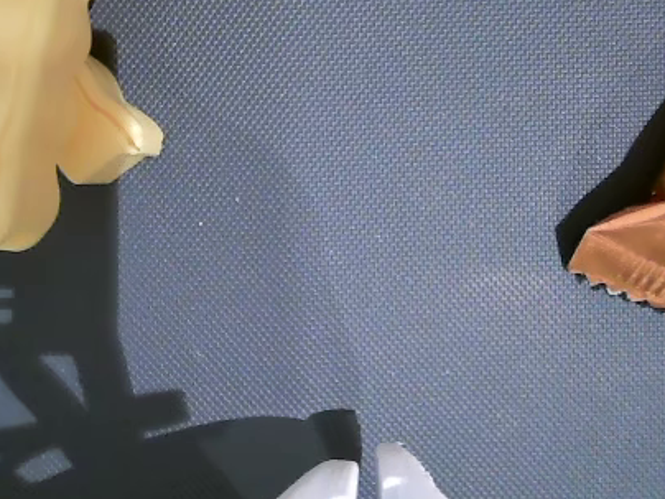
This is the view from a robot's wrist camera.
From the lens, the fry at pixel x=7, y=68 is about 7.2cm away.
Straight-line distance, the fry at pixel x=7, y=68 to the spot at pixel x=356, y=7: 6.1cm.
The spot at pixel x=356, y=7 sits 10.6cm from the camera.
